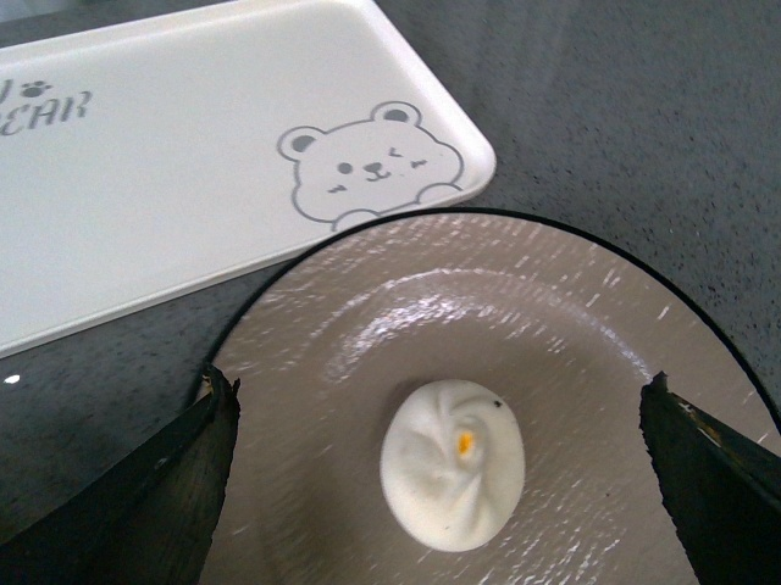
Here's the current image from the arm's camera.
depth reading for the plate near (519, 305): 219 mm
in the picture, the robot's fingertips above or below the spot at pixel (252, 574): above
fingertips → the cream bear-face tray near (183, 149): 296 mm
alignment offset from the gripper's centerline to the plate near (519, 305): 49 mm right, then 42 mm down
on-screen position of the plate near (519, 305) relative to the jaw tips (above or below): above
